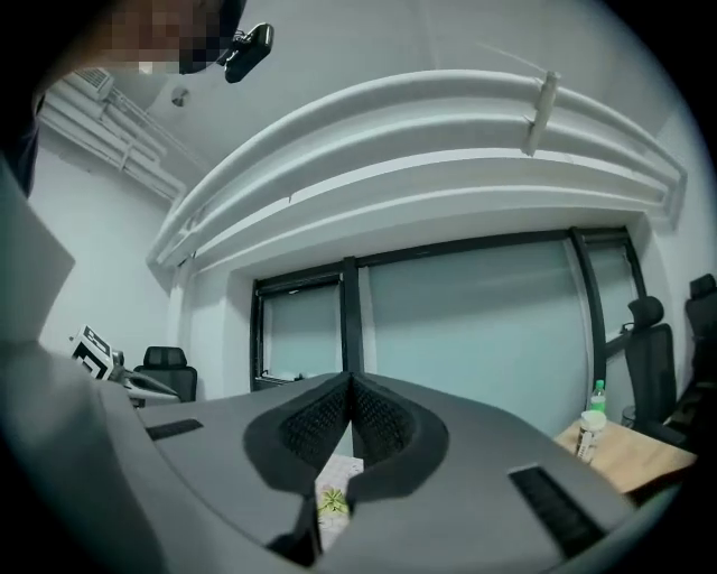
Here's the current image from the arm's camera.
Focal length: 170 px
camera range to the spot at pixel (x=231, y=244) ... 1.154 metres
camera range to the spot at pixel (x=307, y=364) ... 1.144 metres
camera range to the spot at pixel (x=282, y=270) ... 1.252 metres
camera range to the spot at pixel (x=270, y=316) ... 1.348 metres
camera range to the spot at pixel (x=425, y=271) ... 1.012 metres
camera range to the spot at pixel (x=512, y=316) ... 0.774 metres
